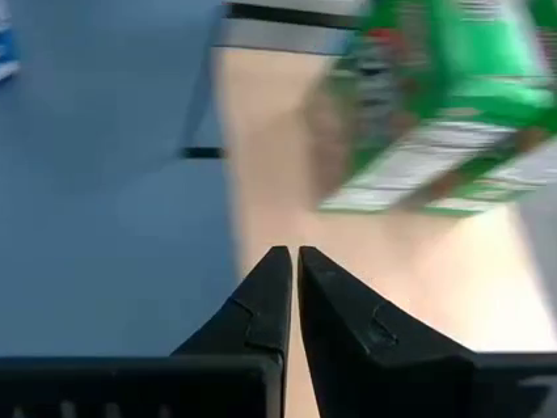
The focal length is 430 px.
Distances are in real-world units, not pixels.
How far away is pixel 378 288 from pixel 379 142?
0.296 ft

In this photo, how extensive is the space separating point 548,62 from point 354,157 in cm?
9.5

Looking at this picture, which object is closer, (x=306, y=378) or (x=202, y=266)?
(x=306, y=378)

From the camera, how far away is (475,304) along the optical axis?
0.259 m

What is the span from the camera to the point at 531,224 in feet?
5.487

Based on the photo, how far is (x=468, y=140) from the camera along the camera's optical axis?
17.1 cm

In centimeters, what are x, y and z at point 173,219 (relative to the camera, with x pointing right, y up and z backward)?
(-9.1, -0.9, -36.6)

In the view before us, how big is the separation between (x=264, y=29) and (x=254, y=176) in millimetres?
97

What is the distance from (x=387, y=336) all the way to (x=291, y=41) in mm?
249

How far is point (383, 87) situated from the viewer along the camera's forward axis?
192mm

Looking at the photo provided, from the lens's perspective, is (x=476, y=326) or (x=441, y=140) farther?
(x=476, y=326)

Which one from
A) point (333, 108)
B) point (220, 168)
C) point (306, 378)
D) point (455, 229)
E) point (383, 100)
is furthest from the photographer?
point (220, 168)

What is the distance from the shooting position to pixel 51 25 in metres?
0.389

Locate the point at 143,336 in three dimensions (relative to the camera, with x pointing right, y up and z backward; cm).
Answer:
(-10.4, -9.7, -32.6)

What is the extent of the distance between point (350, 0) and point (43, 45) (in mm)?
278

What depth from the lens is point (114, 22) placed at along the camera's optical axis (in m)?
0.413

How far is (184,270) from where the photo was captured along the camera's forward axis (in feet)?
1.162

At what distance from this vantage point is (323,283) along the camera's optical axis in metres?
0.083

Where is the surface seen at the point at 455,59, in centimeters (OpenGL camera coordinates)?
(6.2, 5.2, -15.0)

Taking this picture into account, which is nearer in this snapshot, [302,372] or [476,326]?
[302,372]

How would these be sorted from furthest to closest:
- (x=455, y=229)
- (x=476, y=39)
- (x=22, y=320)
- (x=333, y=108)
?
(x=22, y=320)
(x=455, y=229)
(x=333, y=108)
(x=476, y=39)

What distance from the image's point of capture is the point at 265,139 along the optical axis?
25.1 cm

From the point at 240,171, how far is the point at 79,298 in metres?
0.177
